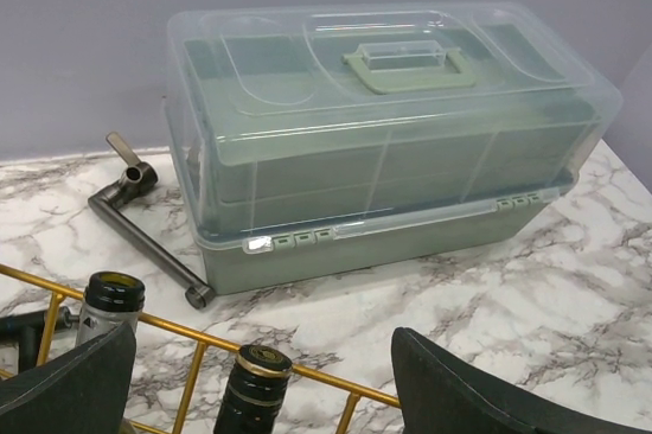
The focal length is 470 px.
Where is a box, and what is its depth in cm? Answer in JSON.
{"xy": [346, 138], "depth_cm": 36.3}
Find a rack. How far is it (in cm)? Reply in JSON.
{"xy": [59, 292], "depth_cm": 25.3}
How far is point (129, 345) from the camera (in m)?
0.145
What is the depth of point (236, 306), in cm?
49.9
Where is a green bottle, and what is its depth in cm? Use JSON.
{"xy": [115, 294], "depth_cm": 22.0}
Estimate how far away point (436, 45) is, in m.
0.436
